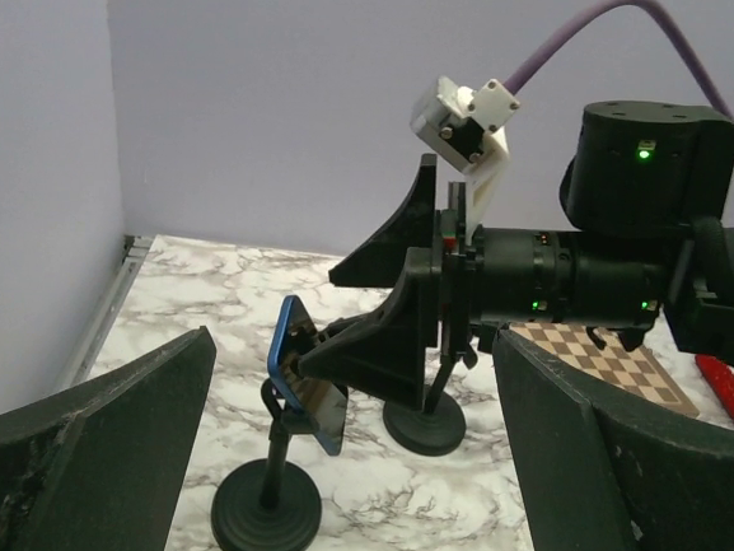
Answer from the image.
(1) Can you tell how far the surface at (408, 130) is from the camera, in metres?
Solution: 0.842
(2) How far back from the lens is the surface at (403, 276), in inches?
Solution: 9.3
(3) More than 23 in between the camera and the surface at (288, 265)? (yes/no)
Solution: Yes.
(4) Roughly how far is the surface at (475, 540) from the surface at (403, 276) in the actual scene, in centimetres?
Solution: 43.2
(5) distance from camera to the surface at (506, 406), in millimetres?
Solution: 134
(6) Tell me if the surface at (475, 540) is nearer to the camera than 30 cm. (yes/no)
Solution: No.
